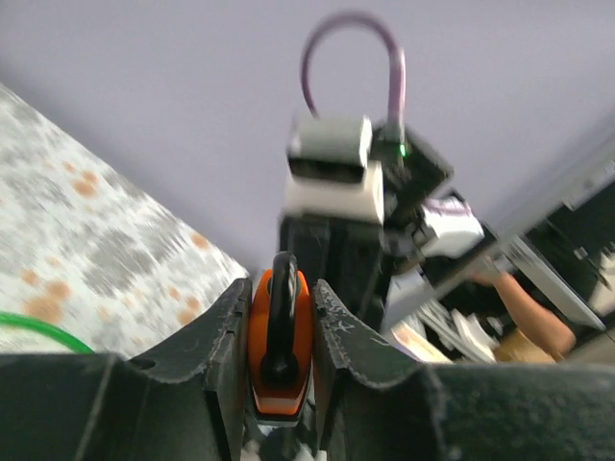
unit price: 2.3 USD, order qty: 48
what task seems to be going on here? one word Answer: Grasping
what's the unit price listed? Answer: 2.3 USD
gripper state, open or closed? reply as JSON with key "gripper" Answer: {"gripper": "closed"}
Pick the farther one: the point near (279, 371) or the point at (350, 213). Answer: point at (350, 213)
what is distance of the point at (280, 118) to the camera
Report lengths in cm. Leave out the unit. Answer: 78.5
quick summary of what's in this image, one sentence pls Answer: A close-up from a gripper camera of dark jaws at the bottom of the frame with an orange and black item between them, a speckled surface on the left, and blurry robot-like hardware and a person's arm behind.
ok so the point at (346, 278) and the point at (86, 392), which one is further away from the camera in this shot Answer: point at (346, 278)
